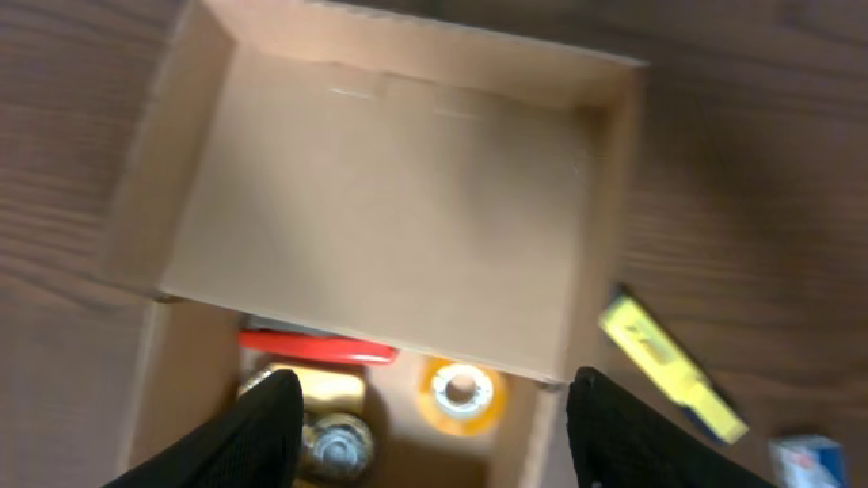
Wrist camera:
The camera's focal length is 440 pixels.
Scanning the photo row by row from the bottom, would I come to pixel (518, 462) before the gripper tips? yes
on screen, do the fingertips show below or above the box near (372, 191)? below
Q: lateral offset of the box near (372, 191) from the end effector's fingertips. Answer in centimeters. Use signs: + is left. 2.8
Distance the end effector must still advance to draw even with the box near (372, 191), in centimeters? 12.7
